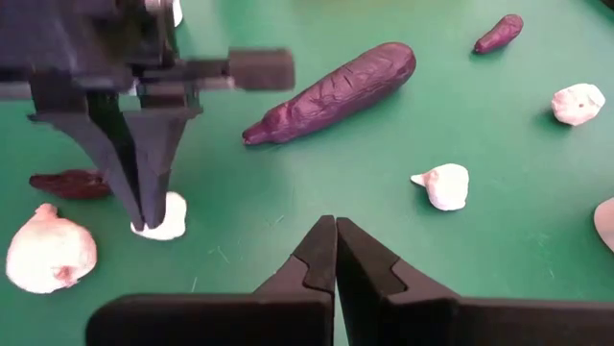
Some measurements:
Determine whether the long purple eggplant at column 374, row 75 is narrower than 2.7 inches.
yes

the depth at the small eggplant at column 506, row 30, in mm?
305 millimetres

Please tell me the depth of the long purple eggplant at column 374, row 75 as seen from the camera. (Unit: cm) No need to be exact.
25 centimetres

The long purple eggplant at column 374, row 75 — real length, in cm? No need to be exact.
15 centimetres

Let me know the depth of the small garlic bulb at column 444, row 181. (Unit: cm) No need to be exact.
22 centimetres

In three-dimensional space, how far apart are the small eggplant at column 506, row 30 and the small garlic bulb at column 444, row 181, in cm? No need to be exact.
20 centimetres

